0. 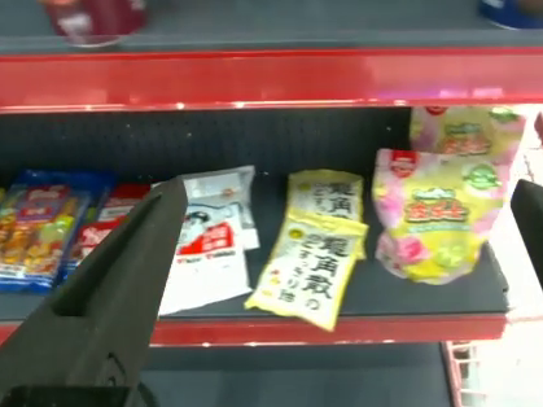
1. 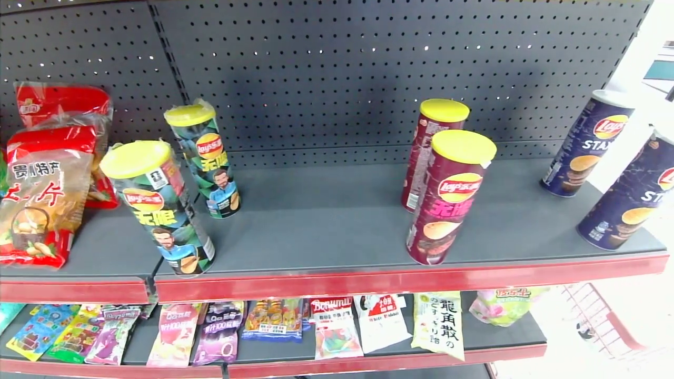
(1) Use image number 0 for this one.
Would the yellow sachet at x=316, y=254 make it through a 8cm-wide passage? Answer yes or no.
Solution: no
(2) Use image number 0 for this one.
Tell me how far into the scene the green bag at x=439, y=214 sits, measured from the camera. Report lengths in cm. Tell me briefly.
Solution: About 57.5cm.
